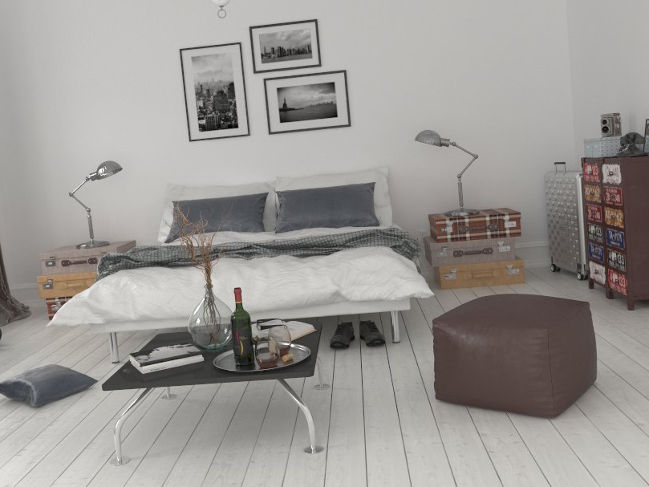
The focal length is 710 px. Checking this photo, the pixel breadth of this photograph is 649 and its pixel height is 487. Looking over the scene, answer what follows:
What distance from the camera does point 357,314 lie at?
16.3 feet

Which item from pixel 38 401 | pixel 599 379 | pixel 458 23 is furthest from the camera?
pixel 458 23

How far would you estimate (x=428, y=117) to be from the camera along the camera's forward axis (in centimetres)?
614

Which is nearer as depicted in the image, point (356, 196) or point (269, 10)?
point (356, 196)

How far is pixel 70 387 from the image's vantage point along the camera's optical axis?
3.66 metres

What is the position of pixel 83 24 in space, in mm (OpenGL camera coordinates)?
(-2135, 1936, -6156)

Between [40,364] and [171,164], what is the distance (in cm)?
245

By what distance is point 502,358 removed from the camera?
2.85 meters

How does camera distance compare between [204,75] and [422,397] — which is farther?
[204,75]

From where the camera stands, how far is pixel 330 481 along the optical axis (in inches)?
96.2

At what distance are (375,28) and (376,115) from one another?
74 cm

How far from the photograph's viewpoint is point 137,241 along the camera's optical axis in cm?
637

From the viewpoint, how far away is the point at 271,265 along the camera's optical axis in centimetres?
411

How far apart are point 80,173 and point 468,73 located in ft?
11.6

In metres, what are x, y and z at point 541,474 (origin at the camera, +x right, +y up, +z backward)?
(0.71, -0.75, -2.38)

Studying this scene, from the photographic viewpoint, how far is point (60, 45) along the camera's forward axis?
6.18 metres

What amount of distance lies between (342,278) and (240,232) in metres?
1.84

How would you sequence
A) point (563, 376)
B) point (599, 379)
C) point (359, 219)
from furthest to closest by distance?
point (359, 219) → point (599, 379) → point (563, 376)

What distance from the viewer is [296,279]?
13.1 feet

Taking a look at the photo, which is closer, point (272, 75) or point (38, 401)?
point (38, 401)

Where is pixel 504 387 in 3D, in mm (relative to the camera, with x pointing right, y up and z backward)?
(709, -567, -2864)

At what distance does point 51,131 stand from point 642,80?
479cm

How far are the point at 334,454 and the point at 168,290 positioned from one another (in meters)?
1.73
